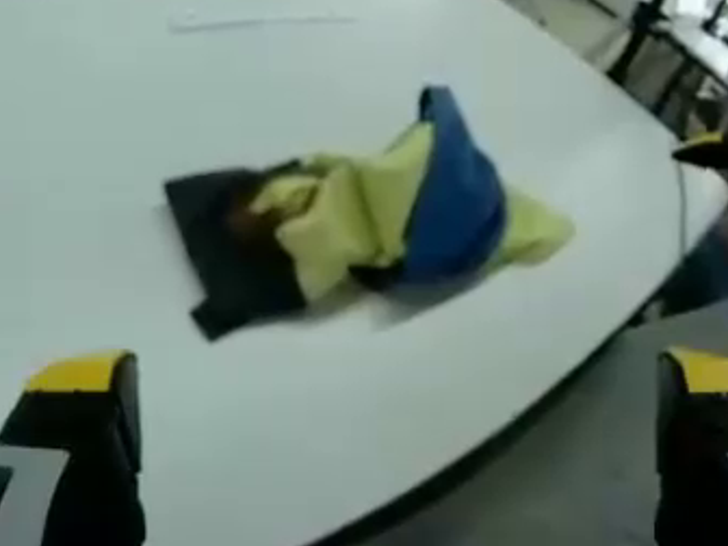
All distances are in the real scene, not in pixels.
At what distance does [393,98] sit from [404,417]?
376 mm

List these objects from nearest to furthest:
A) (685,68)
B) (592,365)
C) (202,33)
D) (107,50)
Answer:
(592,365)
(107,50)
(202,33)
(685,68)

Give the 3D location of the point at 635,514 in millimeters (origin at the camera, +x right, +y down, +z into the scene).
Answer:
(195, 200, 272)

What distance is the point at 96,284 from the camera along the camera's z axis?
0.296 m

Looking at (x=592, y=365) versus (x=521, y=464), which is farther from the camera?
(x=592, y=365)

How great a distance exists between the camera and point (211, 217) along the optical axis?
0.331 metres

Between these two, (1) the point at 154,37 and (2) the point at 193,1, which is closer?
(1) the point at 154,37

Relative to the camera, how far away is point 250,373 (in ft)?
0.967

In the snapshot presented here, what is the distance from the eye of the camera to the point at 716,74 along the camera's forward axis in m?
0.617

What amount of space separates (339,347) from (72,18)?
1.861ft

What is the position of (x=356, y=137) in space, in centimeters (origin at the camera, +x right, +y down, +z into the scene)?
(-0.8, -13.9, 46.1)

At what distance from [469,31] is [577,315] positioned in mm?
568

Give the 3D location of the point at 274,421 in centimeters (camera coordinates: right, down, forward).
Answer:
(-5.7, 9.6, 28.0)

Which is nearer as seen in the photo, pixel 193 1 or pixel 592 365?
pixel 592 365

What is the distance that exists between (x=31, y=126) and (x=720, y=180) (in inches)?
39.31

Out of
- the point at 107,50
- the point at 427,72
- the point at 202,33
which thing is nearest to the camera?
the point at 107,50

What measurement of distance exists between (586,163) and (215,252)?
46.9 centimetres

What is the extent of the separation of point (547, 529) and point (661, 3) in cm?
105.7

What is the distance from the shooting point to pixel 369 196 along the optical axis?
1.067 feet

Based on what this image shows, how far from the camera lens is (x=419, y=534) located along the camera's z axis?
0.281 meters

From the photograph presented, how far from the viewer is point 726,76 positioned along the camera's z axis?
2.001 ft

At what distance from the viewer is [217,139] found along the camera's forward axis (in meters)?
0.410

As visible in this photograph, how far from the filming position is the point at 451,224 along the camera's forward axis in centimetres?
34.7
